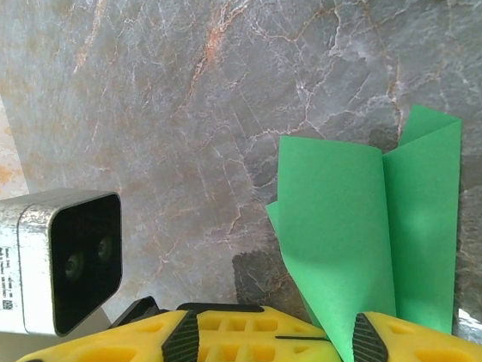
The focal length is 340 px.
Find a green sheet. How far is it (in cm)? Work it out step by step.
Pixel: (350, 201)
Edge pixels: (281, 253), (454, 260)
Apparent span = sqrt((454 - 281)^2 + (260 - 253)^2) = 173 px
Real span: about 4.9 cm
Depth = focal length * real span / apparent span = 340 * 4.9 / 173 = 9.6 cm
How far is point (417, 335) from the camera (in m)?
0.074
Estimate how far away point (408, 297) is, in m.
0.103
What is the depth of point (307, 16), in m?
0.108
